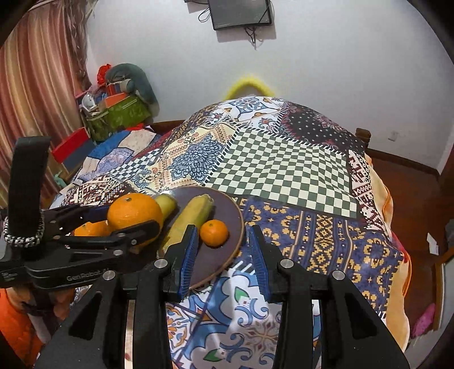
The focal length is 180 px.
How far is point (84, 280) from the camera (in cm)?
7.7
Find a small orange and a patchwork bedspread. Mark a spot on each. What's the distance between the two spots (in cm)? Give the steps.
Small orange: at (213, 231), depth ≈ 20.0 cm
Patchwork bedspread: at (295, 173), depth ≈ 28.2 cm
Gap in the image plane ≈ 15.5 cm
Depth gap = 28.2 - 20.0 = 8.2 cm
Distance = √(gap in the image plane² + depth gap²) = √(15.5² + 8.2²) = 17.5 cm
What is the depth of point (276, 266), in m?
0.076
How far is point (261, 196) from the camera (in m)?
0.265
